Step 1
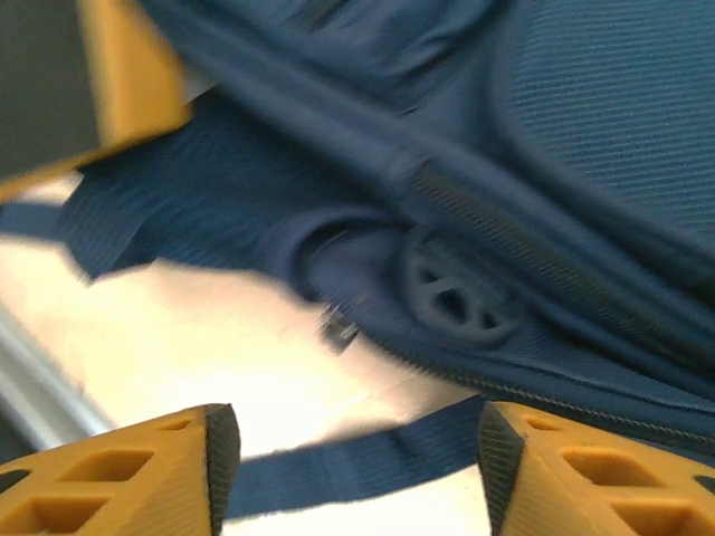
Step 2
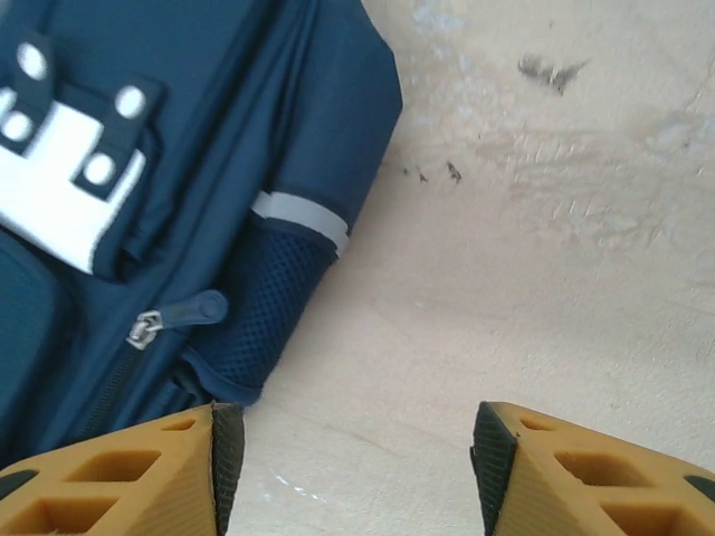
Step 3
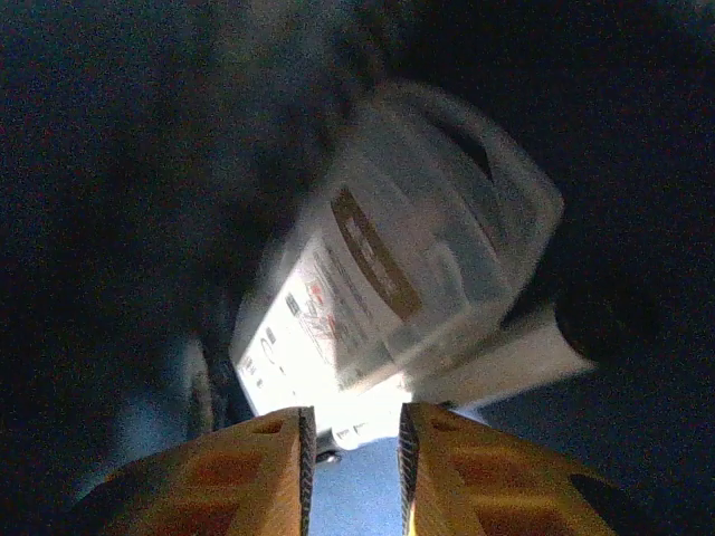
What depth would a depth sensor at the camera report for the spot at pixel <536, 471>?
0.064 m, roughly.
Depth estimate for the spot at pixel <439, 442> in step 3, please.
Roughly 0.073 m from the viewpoint.
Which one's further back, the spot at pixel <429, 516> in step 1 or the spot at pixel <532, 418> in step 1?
The spot at pixel <429, 516> in step 1 is farther.
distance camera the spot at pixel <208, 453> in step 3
Maybe 0.070 m.
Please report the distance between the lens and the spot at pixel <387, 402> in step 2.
Maybe 0.206 m.
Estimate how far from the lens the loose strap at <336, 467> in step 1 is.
The camera is 0.190 m from the loose strap at <336, 467> in step 1.
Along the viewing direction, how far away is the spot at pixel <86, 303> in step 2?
0.179 m from the camera.
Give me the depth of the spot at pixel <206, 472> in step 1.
It's 0.079 m away.
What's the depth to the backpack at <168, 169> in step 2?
Around 0.179 m.
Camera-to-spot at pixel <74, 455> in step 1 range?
It's about 0.068 m away.
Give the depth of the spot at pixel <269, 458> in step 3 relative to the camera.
0.069 m or so.
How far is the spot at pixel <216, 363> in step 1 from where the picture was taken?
0.214 m.
